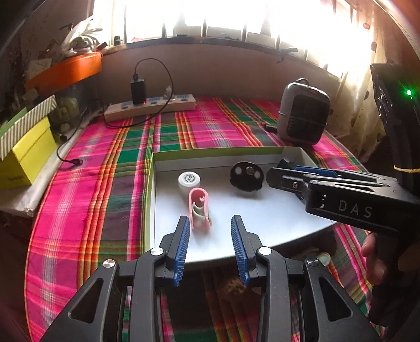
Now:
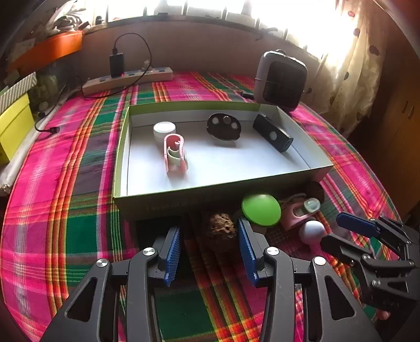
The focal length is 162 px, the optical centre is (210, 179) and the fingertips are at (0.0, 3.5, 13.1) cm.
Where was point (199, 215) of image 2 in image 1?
[219, 271]
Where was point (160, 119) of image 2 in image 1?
[185, 166]
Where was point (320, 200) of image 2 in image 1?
[332, 252]
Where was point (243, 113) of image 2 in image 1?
[266, 157]
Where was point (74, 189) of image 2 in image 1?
[103, 234]
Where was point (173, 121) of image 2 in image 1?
[197, 167]
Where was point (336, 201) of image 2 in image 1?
[349, 247]
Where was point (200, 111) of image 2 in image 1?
[223, 158]
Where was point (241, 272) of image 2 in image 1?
[250, 318]
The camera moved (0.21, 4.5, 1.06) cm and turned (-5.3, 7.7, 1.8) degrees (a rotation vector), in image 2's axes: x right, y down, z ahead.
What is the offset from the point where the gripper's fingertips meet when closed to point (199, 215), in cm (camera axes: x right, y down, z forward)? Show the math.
Match in image 1: (219, 271)
Lens distortion: too large to triangulate
Estimated depth ≈ 13.9 cm
Right of the camera = (x - centre x) · depth / focal length = (199 - 210) · 13.9 / 162 = -0.9 cm
Down from the camera = (y - centre y) · depth / focal length = (215 - 179) · 13.9 / 162 = 3.1 cm
Offset = (right, down, depth) - fingertips = (-0.9, 3.1, 13.9) - (0.0, 3.5, 13.1) = (-0.9, -0.4, 0.8) cm
Between the fingers? maybe
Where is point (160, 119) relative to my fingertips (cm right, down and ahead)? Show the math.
Match in image 1: (185, 166)
Lens distortion: too large to triangulate
Estimated depth ≈ 21.1 cm
Right of the camera ≈ -7.0 cm
Down from the camera ≈ -8.4 cm
Offset = (right, down, depth) - fingertips = (-7.0, -8.4, 21.1) - (0.0, 3.5, 13.1) = (-7.0, -11.9, 8.0) cm
Between the fingers? no
